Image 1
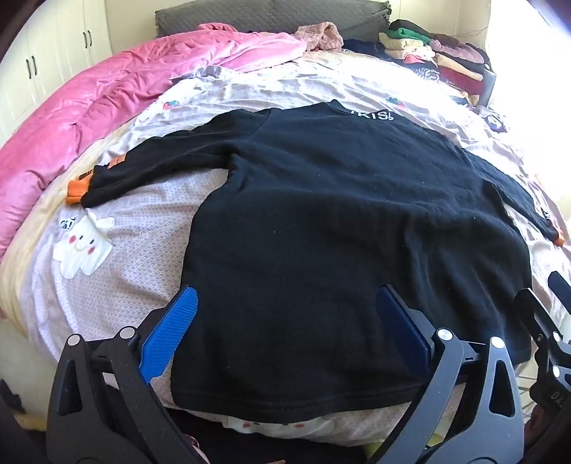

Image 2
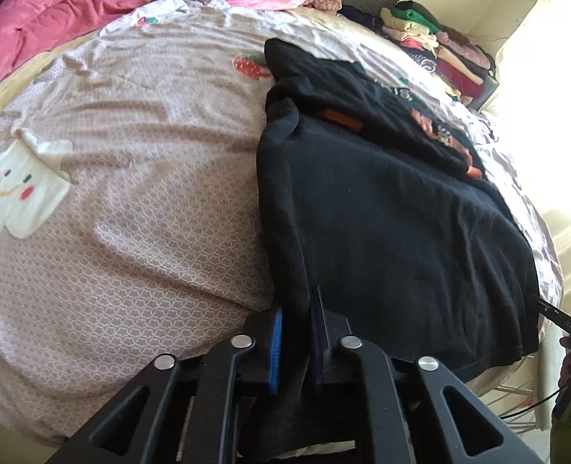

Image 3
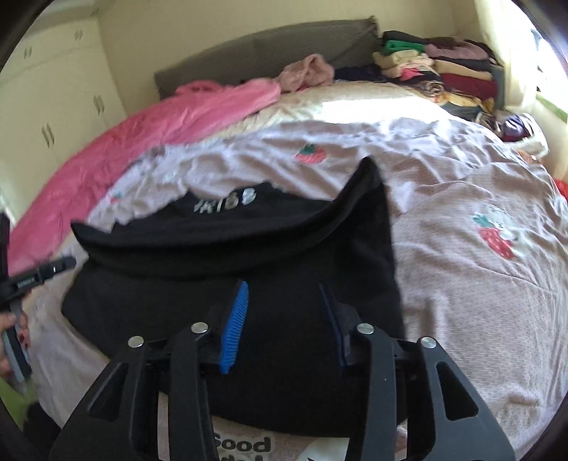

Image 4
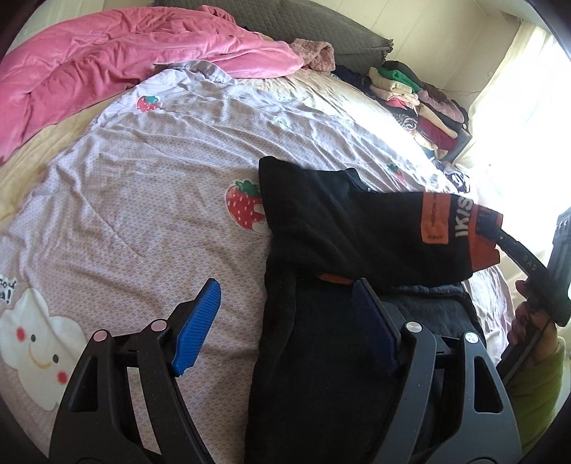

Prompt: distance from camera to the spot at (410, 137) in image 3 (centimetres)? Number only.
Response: 34.9

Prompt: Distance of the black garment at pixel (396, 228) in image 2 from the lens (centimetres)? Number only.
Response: 16.6

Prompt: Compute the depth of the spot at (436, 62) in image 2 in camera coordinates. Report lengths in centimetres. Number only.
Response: 122.4

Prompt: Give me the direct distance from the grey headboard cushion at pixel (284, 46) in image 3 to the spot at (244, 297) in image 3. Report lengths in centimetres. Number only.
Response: 198.7

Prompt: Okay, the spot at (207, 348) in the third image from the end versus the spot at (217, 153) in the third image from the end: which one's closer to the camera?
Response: spot at (207, 348) in the third image from the end

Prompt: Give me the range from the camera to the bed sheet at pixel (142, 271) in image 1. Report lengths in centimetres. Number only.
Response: 16.8

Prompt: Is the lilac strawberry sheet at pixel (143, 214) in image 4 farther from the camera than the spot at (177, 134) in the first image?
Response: No.

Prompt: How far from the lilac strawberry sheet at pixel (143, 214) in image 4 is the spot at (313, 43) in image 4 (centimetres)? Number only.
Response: 171.9

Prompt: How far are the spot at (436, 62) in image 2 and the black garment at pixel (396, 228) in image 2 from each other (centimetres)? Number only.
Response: 189.8

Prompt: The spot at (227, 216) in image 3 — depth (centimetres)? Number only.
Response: 25.8

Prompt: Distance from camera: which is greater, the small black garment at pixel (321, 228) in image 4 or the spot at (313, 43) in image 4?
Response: spot at (313, 43) in image 4

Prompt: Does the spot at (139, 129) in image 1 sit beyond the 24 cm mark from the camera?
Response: Yes.

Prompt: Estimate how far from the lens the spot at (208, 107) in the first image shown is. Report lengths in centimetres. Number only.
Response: 39.8

